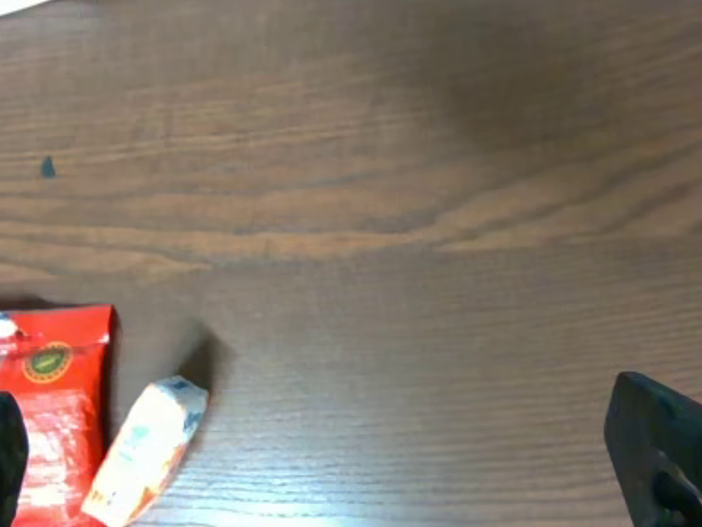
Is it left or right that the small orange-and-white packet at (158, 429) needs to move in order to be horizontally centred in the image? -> right
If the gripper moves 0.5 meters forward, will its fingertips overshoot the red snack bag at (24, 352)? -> yes
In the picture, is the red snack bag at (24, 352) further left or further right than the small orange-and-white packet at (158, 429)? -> left
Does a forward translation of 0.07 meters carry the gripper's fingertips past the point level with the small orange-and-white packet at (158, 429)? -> no
